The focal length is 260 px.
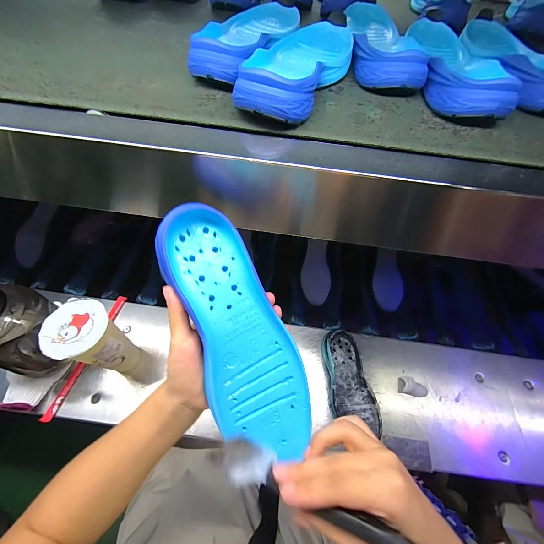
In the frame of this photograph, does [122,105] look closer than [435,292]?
Yes

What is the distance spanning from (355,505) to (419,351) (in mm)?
493

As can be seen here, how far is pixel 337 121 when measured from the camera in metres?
0.286

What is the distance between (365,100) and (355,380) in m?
0.473

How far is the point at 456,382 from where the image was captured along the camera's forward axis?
1.798 feet

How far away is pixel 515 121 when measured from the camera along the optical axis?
1.028 feet

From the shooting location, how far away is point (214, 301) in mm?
247

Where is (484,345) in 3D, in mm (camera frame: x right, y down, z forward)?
(542, 187, 655)

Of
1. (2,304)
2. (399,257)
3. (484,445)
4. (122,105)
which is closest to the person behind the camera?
(122,105)

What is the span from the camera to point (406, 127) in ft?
0.946

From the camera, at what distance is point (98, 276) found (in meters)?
0.643

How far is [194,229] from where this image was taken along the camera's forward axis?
25.0 cm

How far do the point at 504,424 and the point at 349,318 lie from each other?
1.196ft

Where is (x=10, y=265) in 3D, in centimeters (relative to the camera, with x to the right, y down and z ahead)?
(-64.2, -1.6, 62.9)

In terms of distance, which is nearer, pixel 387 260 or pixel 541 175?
pixel 541 175

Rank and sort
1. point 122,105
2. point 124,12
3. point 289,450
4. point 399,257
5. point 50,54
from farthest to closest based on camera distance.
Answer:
point 399,257 > point 124,12 > point 50,54 > point 122,105 > point 289,450

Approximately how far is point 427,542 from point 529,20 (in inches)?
31.48

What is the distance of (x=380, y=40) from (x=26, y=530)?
2.356 ft

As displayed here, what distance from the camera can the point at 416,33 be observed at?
0.403m

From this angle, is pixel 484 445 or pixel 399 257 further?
pixel 399 257

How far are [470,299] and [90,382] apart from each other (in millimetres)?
919

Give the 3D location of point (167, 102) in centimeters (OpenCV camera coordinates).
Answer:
(-11.7, -18.9, 28.5)

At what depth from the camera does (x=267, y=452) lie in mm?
221
